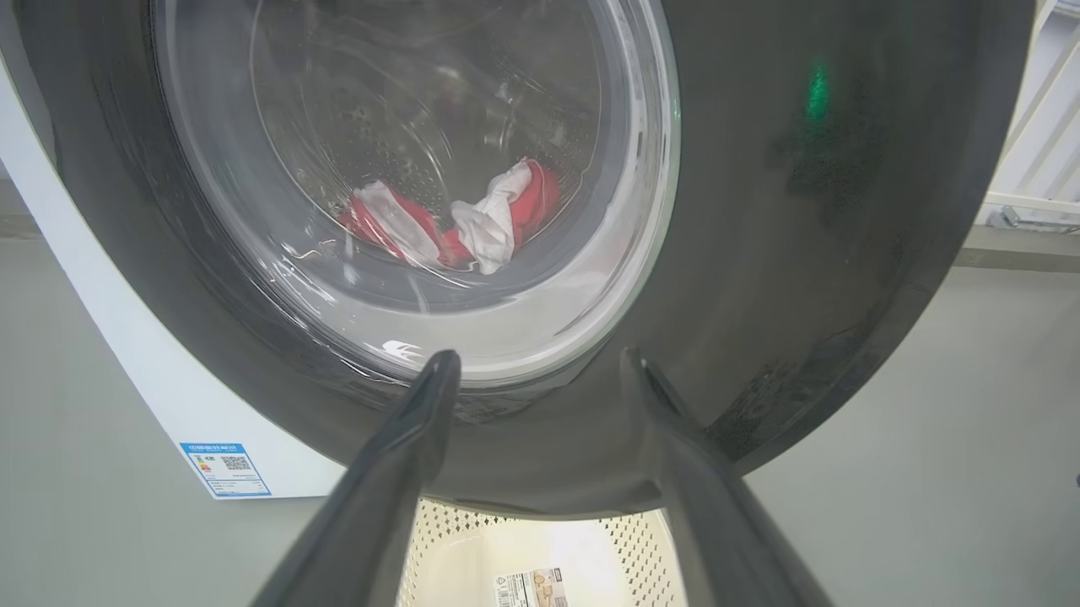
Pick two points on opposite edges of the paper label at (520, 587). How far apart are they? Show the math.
Physical size ≈ 7.7 cm
Edge pixels: (496, 587), (563, 587)
Size in pixels = 563 − 496 = 67 px
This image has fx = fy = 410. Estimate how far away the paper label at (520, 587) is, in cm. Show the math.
Distance = focal length × physical size / size in pixels = 410 × 7.7 / 67 = 47.1 cm
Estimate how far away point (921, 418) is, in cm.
72.7
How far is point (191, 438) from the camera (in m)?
0.437
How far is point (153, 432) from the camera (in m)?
0.592
